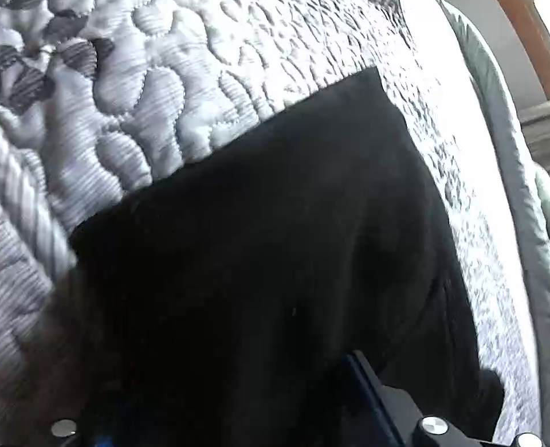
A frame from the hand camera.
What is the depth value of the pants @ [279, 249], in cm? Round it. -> About 11 cm.
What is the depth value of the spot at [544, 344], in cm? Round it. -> About 84 cm.
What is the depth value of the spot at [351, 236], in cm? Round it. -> About 13 cm.
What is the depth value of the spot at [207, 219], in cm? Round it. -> About 10 cm.
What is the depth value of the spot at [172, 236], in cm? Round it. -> About 10 cm.
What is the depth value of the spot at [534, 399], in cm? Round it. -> About 70 cm.
